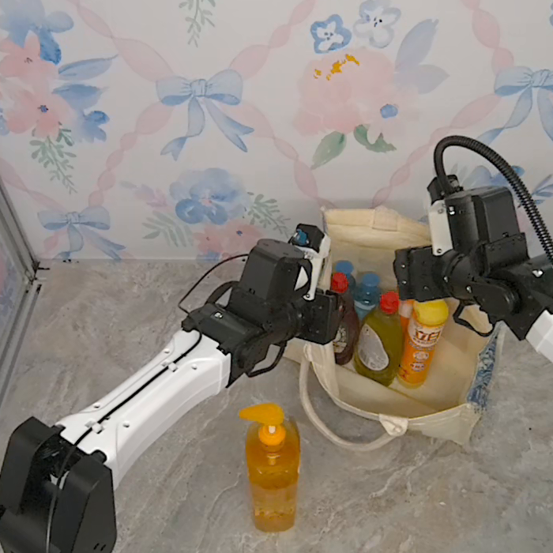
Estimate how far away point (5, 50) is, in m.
0.921
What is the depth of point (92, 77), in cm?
96.4
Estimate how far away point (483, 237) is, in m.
0.603
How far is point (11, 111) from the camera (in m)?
1.003
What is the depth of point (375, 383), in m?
1.025
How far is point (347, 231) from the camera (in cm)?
92.2
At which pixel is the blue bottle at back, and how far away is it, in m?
(365, 295), 1.007 m
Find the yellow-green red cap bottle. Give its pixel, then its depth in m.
(379, 345), 0.963 m
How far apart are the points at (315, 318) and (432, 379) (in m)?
0.385
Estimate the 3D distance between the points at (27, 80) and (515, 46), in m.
0.787
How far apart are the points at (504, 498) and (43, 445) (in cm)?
72.3
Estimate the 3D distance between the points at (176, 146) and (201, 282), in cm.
44.0
